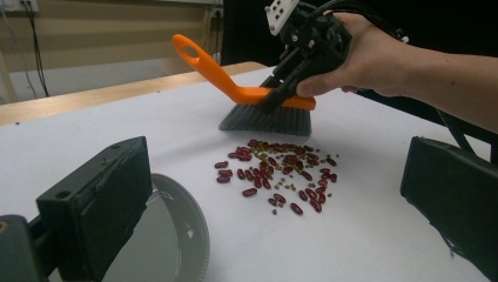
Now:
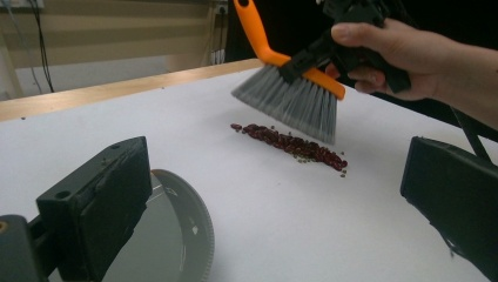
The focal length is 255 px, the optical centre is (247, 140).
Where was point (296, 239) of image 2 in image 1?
[291, 241]
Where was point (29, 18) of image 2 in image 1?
[24, 21]
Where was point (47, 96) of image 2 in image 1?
[42, 101]
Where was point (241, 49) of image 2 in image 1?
[236, 53]
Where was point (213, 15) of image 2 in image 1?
[208, 18]
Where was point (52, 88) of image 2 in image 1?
[47, 92]
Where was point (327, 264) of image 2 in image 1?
[321, 266]
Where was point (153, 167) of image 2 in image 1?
[151, 169]
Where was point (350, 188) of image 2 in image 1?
[345, 190]
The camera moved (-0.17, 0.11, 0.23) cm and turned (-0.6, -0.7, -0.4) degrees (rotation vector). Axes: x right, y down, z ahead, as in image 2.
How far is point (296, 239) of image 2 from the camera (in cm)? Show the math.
Same point in image 1: (291, 241)
Lens distortion: small
Corrected for the turn = (291, 241) rotated by (0.6, 0.7, 0.4) degrees = (293, 238)
Shift in x = 293 - 296 = -3 px, too small to triangulate
Depth by eye ≈ 23.0 cm
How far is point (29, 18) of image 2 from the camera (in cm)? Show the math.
Same point in image 1: (24, 21)
Lens distortion: small
Corrected for the turn = (24, 21) rotated by (0.6, 0.7, 0.4) degrees = (29, 17)
Shift in y = 17 - 18 = -1 px, too small to triangulate
Depth by eye ≈ 114.4 cm
